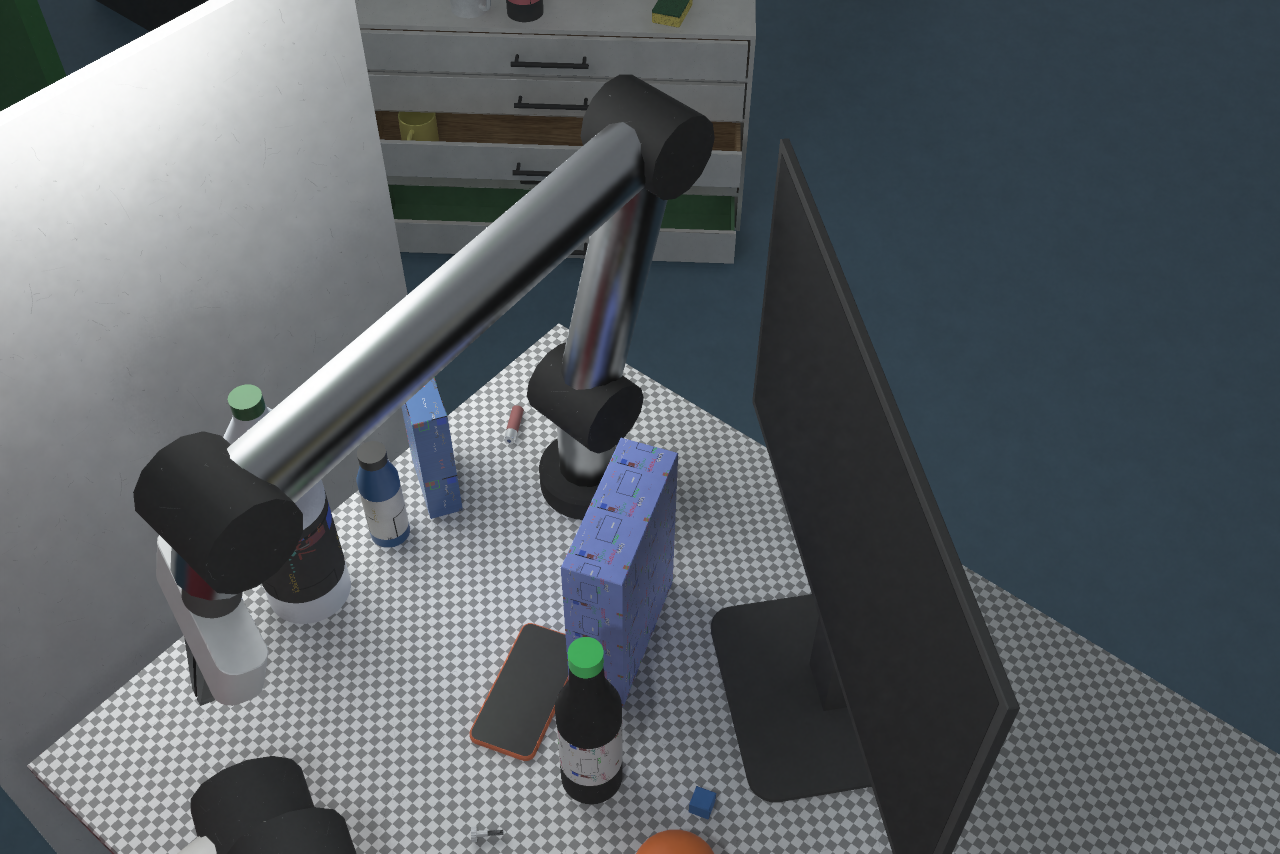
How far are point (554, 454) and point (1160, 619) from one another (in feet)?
4.630

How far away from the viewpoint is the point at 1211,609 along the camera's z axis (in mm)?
2394

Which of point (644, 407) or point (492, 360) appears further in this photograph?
point (492, 360)

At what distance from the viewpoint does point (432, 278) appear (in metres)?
1.072

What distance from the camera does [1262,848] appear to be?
122.7cm

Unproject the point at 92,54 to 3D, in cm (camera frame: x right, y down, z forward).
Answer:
(-147.1, -100.1, 351.2)

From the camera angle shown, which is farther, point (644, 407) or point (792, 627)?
point (644, 407)

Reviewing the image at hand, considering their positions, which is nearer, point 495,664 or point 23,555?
point 495,664

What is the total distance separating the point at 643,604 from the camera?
50.29 inches

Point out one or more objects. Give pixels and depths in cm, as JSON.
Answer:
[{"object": "bottle", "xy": [381, 496], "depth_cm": 137.5}, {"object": "bolt", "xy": [484, 833], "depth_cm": 122.2}]

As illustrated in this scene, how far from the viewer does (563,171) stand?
114.2 cm

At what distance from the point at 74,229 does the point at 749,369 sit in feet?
5.308

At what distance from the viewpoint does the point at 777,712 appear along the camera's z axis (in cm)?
130.5

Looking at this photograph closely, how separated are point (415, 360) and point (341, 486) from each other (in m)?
1.041

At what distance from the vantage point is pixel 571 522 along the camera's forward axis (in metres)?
1.468

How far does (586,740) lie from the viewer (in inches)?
45.34

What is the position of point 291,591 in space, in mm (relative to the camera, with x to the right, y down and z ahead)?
(-355, 168, 1332)

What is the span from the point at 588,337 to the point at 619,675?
335 millimetres
